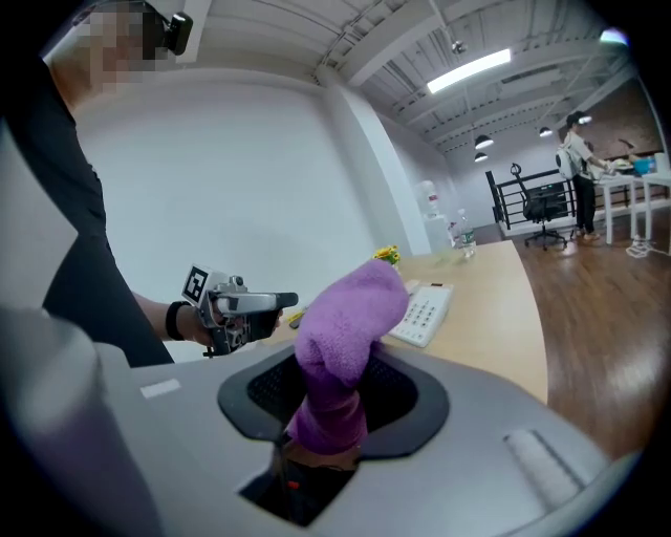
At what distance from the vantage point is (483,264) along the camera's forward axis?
0.526 metres

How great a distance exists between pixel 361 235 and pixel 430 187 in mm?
1207

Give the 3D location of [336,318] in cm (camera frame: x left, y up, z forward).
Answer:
(0.1, -2.9, 8.4)

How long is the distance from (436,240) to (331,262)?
145.6 cm

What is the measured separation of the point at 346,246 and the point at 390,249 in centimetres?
48.3

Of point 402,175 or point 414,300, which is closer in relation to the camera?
point 414,300

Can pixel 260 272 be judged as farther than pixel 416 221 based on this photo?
No

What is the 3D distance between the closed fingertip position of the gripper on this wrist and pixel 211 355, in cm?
25.1

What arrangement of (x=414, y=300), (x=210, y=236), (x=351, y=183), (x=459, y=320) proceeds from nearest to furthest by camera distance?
(x=459, y=320)
(x=414, y=300)
(x=210, y=236)
(x=351, y=183)

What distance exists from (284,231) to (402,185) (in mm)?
1266

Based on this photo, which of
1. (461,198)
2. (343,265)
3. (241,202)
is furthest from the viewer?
(461,198)

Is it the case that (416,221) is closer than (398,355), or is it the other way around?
(398,355)

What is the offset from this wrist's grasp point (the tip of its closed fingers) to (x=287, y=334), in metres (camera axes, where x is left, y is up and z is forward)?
(0.218, -0.262, 0.564)

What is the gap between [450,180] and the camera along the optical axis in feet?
14.329

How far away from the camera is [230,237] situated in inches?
28.97

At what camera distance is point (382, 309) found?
3.62 inches

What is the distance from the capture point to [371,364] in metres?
0.081

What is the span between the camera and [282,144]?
38.27 inches

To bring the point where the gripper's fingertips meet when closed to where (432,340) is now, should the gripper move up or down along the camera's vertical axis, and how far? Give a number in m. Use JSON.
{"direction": "down", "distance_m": 0.135}

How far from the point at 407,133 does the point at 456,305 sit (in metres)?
4.475

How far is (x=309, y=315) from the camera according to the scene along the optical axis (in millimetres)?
92

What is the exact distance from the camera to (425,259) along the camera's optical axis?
0.875 m

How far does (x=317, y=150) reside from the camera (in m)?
1.156

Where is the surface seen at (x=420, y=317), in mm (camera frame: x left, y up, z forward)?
(-225, -141, 386)

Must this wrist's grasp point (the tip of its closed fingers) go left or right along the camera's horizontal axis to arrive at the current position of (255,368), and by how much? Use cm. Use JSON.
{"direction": "left", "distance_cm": 3.1}

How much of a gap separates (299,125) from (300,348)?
5.321ft

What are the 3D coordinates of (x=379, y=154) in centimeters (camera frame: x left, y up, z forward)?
(-38.3, 101.2, 125.4)
